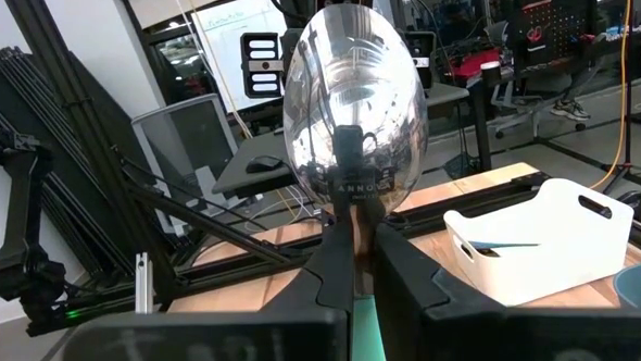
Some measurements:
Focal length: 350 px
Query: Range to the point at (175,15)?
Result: 127.7 inches.
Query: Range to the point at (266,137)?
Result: 57.6 inches.
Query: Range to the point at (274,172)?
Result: 40.0 inches.
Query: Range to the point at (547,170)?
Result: 94.7 inches.
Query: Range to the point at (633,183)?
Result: 77.4 inches.
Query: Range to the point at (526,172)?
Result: 27.8 inches.
